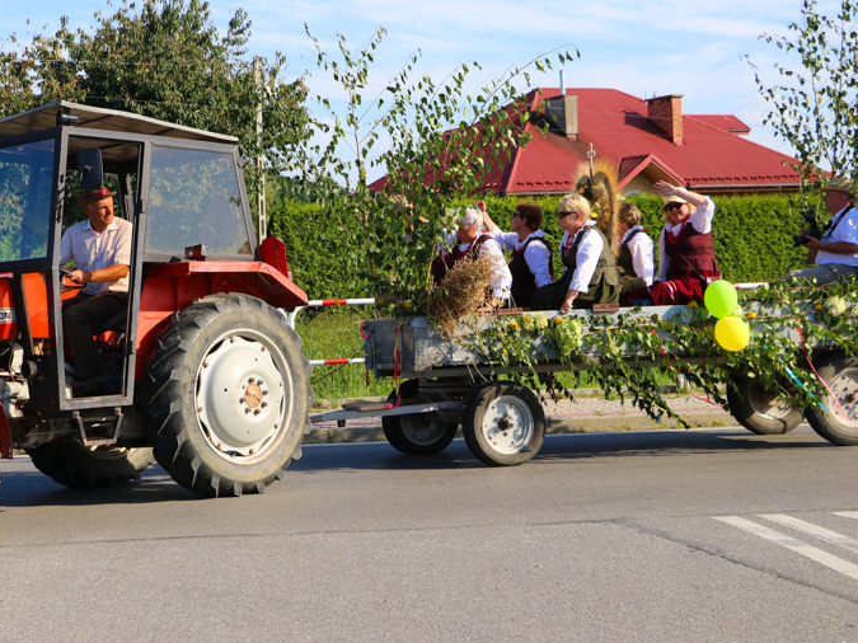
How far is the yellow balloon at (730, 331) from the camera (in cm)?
828.1
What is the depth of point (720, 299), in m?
8.336
